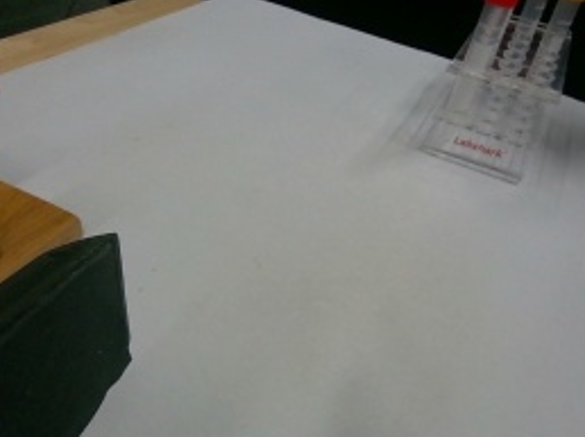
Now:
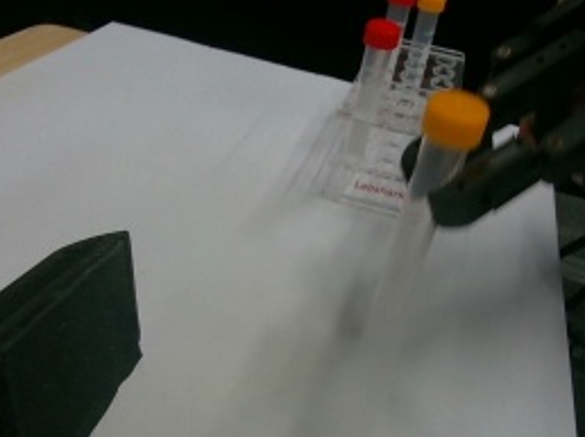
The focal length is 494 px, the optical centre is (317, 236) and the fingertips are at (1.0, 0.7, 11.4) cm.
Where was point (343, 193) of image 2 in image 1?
[441, 148]
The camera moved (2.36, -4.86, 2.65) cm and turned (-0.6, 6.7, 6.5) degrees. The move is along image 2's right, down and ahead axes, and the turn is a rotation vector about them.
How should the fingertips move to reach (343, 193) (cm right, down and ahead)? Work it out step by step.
In image 1: (441, 148)
Lens distortion: small
With the camera's turn undone = (441, 148) rotated by (0.6, -6.7, -6.5) degrees = (371, 135)
Parallax in y = 135 - 193 = -58 px
Pixels from centre = 135 - 236 = -101 px
Depth = (focal length * move down - pixels from centre * move ahead) / parallax = (494 * (-4.86) - (-101) * 2.65) / (-58) = (-2400.84 - (-267.65)) / (-58) = -2133.19 / (-58) = 36.8 cm
Right of the camera = (x - centre x) * depth / focal length = (343 - 317) * 36.8 / 494 = 1.9 cm
Down from the camera = (y - centre y) * depth / focal length = (193 - 236) * 36.8 / 494 = -3.2 cm
From the fingertips = (right, down, depth) - fingertips = (1.9, -3.2, 36.8) - (1.0, 0.7, 11.4) = (0.9, -3.9, 25.4) cm
Between the fingers? no
